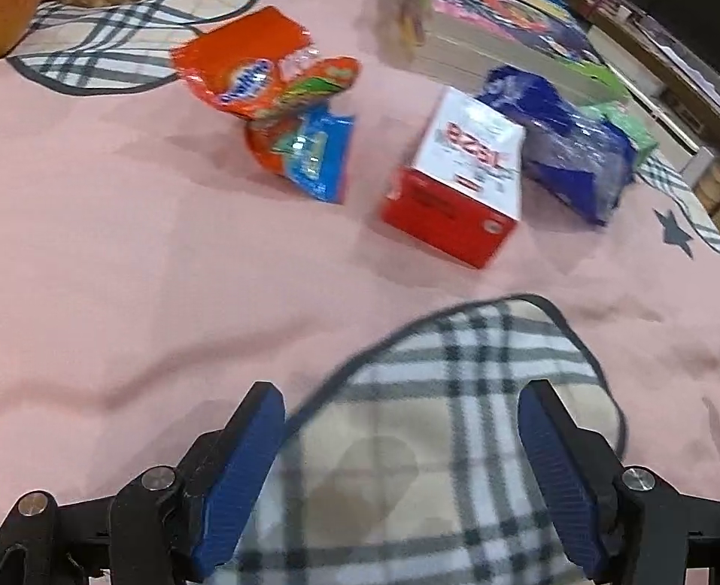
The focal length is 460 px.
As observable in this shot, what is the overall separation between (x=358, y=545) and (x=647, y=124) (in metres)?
1.453

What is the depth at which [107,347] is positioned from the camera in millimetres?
123

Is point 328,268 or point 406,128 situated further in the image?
point 406,128

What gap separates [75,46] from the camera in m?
0.198

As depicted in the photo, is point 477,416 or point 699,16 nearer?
point 477,416

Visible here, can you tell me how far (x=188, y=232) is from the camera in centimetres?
15.4

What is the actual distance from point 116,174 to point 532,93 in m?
0.206

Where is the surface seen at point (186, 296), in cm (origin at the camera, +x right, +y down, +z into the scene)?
(-5.5, 0.2, 14.1)

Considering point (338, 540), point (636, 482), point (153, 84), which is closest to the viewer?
point (636, 482)

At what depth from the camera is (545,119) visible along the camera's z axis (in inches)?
8.46

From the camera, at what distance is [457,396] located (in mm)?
149

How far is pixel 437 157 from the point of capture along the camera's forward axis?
175 mm

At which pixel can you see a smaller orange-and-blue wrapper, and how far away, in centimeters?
(307,149), 18.8 centimeters

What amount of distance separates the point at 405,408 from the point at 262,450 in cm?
5.3

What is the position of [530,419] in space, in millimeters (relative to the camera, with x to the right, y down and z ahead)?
(41, 31, 104)

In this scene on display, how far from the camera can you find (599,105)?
275 millimetres

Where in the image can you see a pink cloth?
[44,243]

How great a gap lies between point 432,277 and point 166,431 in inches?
4.40

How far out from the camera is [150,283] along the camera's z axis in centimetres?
13.9
